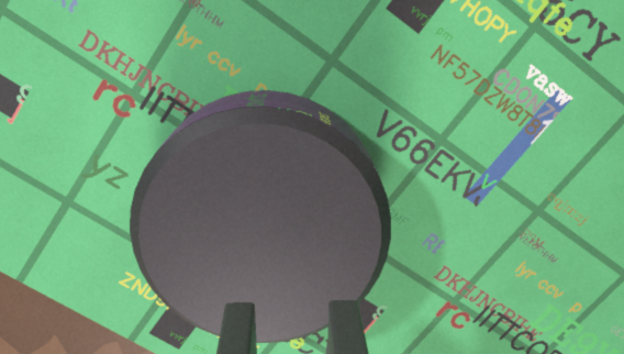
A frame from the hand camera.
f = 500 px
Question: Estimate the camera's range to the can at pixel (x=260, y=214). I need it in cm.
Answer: approximately 15.5 centimetres

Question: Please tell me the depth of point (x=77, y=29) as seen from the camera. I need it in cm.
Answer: approximately 16.7 centimetres

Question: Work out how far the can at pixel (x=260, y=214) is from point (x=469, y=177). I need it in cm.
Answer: approximately 8.5 centimetres

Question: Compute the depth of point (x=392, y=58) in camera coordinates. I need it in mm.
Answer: approximately 174 millimetres

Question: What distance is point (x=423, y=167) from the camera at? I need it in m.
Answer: approximately 0.189 metres

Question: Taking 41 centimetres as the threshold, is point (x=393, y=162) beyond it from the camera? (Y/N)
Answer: N

